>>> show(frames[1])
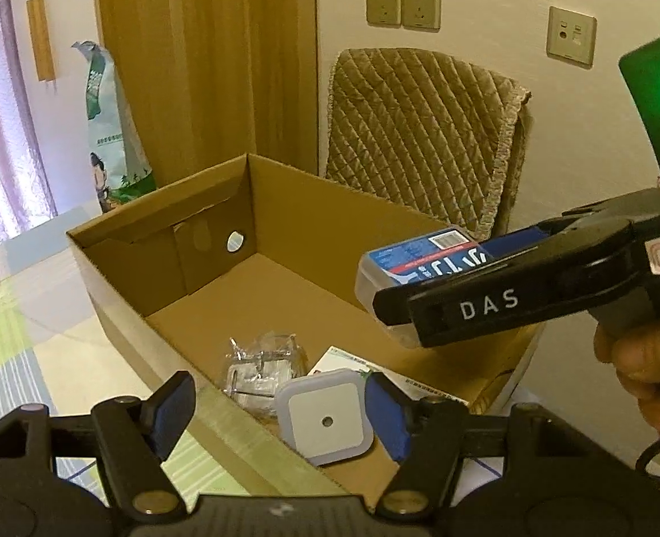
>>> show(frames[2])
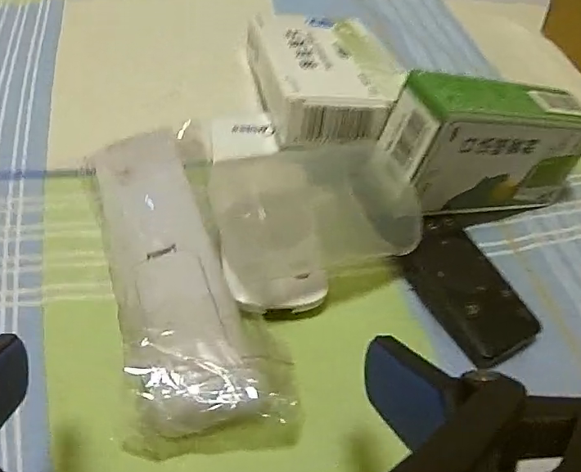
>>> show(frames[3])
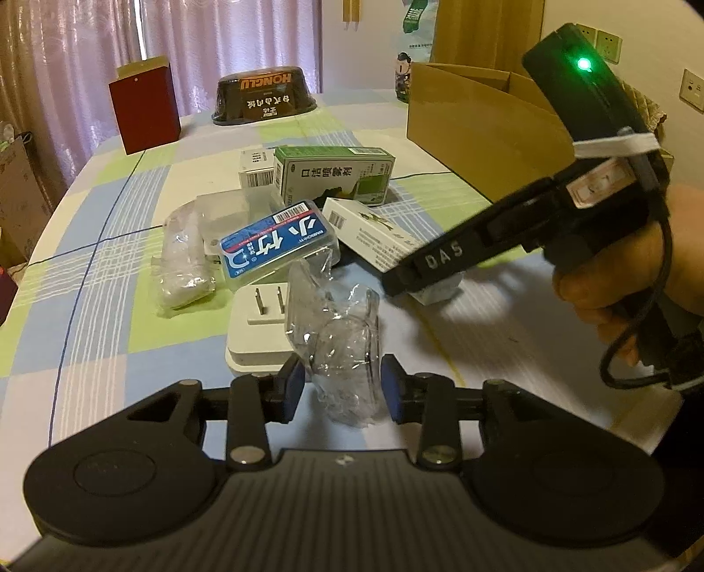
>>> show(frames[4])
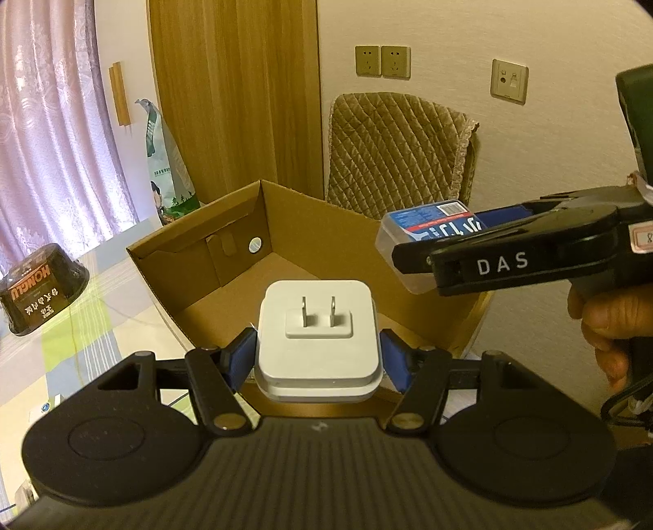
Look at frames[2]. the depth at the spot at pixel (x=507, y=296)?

About 247 millimeters.

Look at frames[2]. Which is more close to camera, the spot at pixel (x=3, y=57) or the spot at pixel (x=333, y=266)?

Pretty sure it's the spot at pixel (x=333, y=266).

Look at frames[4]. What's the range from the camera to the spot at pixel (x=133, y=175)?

Estimated at 1026 millimeters.

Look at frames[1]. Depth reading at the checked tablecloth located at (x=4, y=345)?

The camera is 363 millimeters from the checked tablecloth located at (x=4, y=345).

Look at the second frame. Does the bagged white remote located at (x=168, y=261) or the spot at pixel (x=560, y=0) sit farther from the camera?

Probably the spot at pixel (x=560, y=0).

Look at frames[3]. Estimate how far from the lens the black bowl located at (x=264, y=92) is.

Its depth is about 521 millimeters.

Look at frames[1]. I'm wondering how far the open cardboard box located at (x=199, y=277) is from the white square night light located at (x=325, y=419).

Just about 240 millimeters.

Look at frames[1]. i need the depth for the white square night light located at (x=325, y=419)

277 millimeters or so.

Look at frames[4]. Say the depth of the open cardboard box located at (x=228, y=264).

Somewhere near 428 millimeters.

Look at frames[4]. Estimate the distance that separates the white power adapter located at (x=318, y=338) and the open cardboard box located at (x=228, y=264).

It's about 326 millimeters.

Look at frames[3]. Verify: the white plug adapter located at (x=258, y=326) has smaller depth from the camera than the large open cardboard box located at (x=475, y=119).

Yep.

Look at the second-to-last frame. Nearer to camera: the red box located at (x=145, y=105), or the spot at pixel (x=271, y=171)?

The spot at pixel (x=271, y=171), it seems.

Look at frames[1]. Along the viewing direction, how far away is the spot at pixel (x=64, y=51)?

Roughly 670 millimeters from the viewpoint.

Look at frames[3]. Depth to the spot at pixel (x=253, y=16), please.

Looks like 1056 millimeters.

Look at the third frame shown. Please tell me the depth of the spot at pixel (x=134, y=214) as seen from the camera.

Maybe 333 millimeters.

